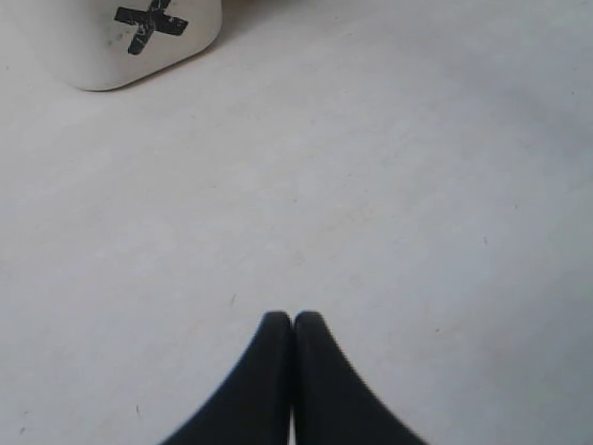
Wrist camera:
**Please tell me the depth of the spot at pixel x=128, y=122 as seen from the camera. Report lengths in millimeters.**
423 mm from the camera.

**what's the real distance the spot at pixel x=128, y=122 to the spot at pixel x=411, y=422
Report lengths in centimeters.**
Best guess: 30.4 cm.

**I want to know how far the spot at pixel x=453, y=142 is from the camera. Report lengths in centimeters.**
Depth: 41.6 cm.

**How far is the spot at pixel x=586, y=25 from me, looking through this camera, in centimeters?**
The depth is 49.9 cm.

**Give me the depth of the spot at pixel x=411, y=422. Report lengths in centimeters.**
Approximately 29.9 cm.

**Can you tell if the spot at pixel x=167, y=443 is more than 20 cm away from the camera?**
No

